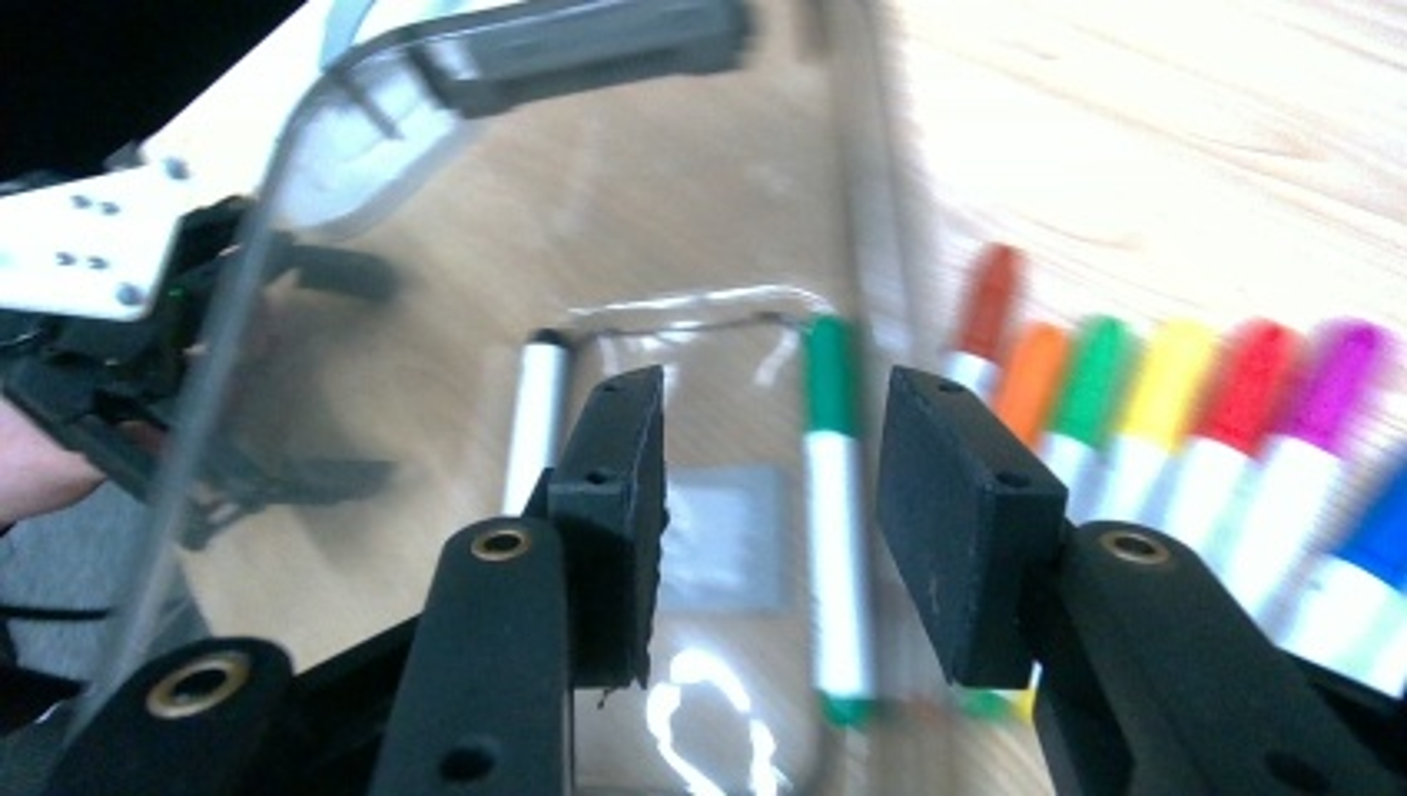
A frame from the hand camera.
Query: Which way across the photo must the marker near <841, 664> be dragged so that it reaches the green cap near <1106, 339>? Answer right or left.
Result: right
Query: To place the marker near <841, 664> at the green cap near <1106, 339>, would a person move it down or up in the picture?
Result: up
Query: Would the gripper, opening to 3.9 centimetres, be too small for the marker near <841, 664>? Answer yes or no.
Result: No.
